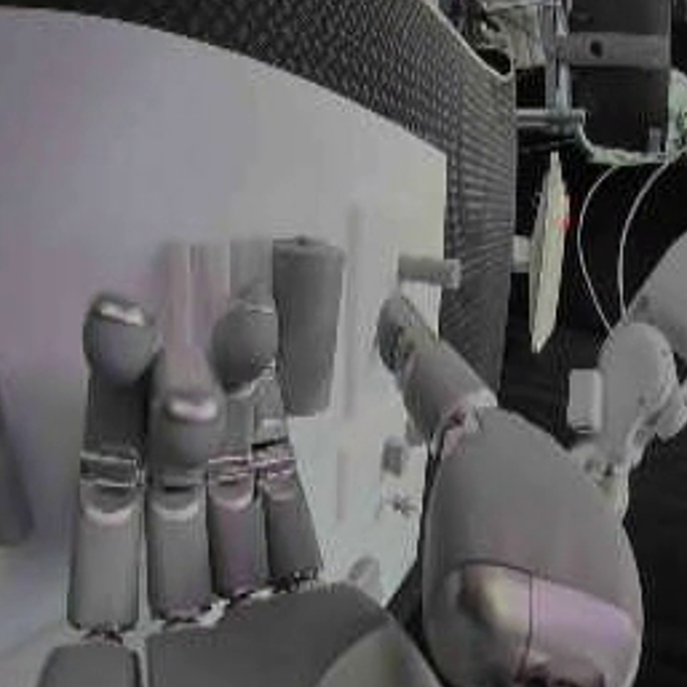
Depth-wise, the short grey cylinder at (308, 319) or the spot at pixel (52, 447): which comes first? Answer: The spot at pixel (52, 447)
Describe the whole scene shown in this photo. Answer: A grey robotic hand with several jointed fingers and a thumb reaches over a pale, light-coloured surface with a few grey objects on it. A dark textured border runs along the edge of the surface. On the right are dark surroundings with cables and other pieces of equipment.
what is distance of the spot at pixel (469, 284) to the camera
Roughly is fine. Answer: Approximately 43 cm
The spot at pixel (25, 578) closer than the spot at pixel (621, 143)? Answer: Yes
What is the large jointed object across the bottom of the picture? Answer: It is a grey robotic hand.
Am I right that the spot at pixel (65, 346) is closer to the camera than the spot at pixel (413, 183), or not? Answer: Yes
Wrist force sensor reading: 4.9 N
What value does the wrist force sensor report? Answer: The wrist force sensor reports 4.9 N.
